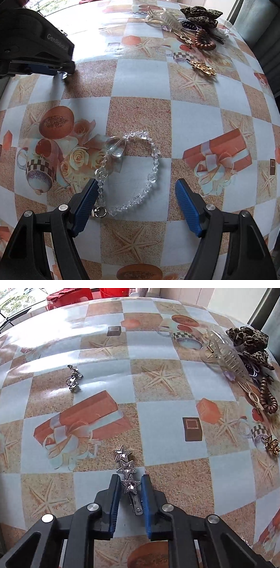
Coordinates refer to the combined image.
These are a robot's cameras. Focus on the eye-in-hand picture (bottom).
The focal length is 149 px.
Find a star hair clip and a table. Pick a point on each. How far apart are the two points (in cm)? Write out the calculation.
Star hair clip: pixel (127, 472), depth ≈ 12.8 cm
Table: pixel (166, 430), depth ≈ 14.2 cm
Gap in the image plane ≈ 5.4 cm
Depth gap = 14.2 - 12.8 = 1.4 cm
Total distance = sqrt(gap in the image plane^2 + depth gap^2) = sqrt(5.4^2 + 1.4^2) = 5.6 cm
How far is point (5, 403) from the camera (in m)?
0.148
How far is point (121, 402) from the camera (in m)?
0.149
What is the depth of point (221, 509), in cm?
12.2
